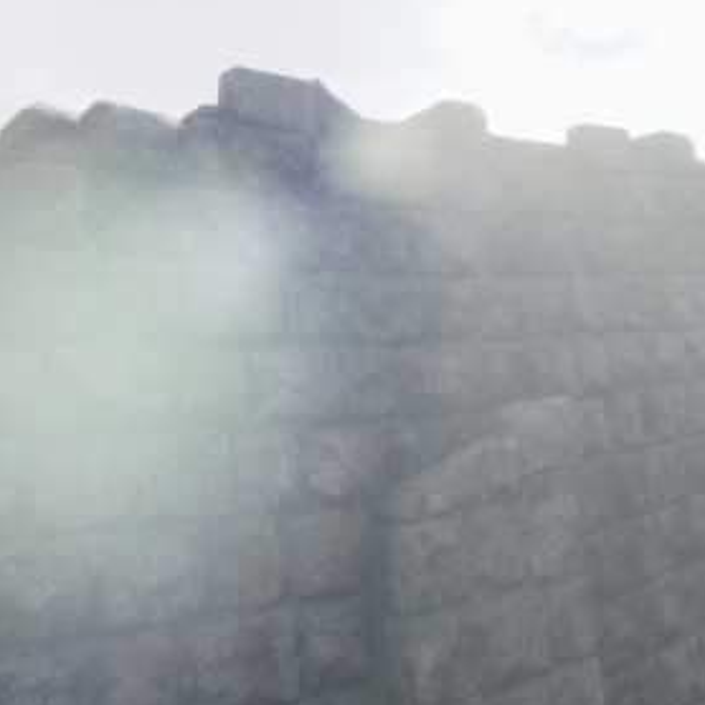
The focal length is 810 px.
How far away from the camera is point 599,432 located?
5.85 metres

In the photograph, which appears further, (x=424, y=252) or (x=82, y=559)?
(x=424, y=252)

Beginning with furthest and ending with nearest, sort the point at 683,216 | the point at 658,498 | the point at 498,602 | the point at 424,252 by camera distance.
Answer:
the point at 683,216
the point at 658,498
the point at 424,252
the point at 498,602

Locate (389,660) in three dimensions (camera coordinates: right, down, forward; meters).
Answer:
(0.17, 1.49, 4.52)

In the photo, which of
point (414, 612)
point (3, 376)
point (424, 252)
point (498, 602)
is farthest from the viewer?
point (424, 252)

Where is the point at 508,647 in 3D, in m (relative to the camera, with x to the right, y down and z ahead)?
(0.81, 1.50, 4.74)

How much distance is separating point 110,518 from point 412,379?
6.23 feet

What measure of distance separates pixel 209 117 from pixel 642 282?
3.77 metres

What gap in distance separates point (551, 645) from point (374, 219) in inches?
100

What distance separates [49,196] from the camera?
12.1 ft

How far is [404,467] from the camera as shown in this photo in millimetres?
4772

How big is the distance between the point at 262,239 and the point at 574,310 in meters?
2.55

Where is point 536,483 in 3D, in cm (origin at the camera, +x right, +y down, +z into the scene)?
(105, 70, 498)

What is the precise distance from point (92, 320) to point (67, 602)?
1.17 meters

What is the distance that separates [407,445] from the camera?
4.80 metres

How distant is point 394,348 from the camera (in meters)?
4.83

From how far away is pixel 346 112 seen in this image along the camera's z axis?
16.5 feet

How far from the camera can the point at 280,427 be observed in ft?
14.1

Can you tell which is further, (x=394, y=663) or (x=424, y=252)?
(x=424, y=252)

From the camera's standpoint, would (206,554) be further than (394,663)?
No

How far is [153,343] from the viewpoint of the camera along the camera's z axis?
155 inches

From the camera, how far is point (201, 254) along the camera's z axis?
4127 mm

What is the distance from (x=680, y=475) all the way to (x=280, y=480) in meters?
3.53
